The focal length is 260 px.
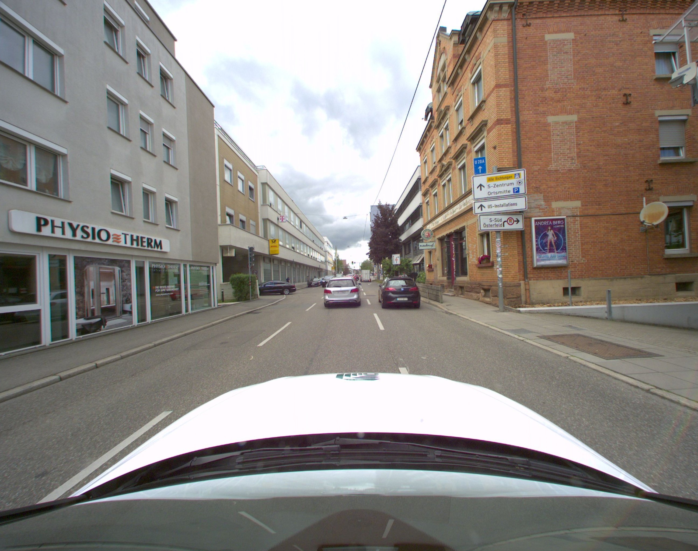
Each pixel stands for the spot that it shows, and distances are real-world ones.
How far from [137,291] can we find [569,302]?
16.0 metres

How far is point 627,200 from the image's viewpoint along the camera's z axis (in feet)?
32.8

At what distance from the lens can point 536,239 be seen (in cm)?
986

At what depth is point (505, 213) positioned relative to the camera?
9.44 metres

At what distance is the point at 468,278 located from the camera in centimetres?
1322

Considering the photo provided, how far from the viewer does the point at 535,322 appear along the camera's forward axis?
24.2ft

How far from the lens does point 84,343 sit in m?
6.80

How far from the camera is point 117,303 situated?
8841 mm

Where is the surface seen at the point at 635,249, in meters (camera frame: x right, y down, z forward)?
(10.76, -0.91, 9.99)

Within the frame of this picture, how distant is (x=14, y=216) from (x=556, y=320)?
14.1m

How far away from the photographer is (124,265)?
30.0 feet

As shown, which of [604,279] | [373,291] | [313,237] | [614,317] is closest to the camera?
[614,317]

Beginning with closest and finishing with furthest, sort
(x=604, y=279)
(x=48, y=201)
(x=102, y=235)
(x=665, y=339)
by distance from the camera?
(x=665, y=339) < (x=48, y=201) < (x=102, y=235) < (x=604, y=279)

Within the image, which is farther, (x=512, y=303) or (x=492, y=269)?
(x=492, y=269)

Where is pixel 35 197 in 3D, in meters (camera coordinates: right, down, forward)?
(-7.93, -1.89, 6.50)

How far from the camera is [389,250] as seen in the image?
3759 centimetres

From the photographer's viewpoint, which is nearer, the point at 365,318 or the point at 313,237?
the point at 365,318

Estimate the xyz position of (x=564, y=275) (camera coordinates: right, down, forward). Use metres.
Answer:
(8.08, 0.06, 10.01)

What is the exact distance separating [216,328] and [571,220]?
1378cm

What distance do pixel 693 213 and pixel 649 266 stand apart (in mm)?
2669

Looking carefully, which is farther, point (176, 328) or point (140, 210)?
point (140, 210)

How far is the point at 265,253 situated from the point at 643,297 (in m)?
26.9

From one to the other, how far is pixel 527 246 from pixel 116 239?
14.5m
